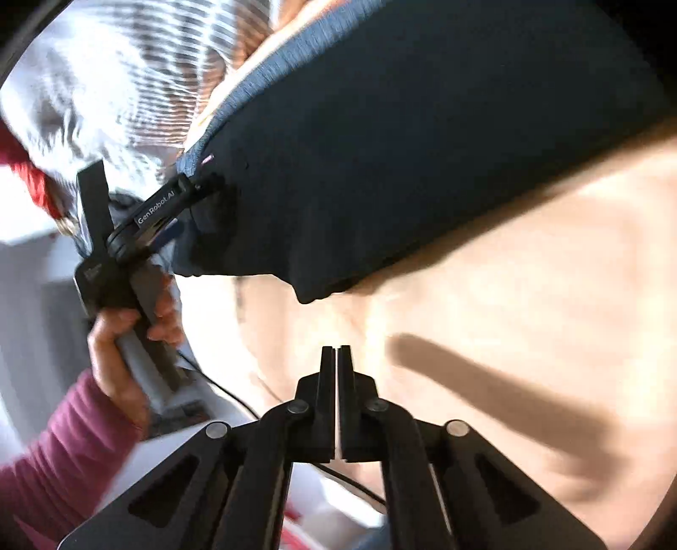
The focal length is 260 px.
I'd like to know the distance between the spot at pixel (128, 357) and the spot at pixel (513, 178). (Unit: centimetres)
28.9 centimetres
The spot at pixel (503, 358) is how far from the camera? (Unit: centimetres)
That's 11.1 centimetres.
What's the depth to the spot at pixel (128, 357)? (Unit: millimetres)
Maybe 169 millimetres.
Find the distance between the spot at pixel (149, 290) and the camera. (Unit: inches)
Roughly 7.2 inches.
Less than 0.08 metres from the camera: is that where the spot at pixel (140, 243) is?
no
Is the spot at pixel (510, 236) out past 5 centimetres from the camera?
yes
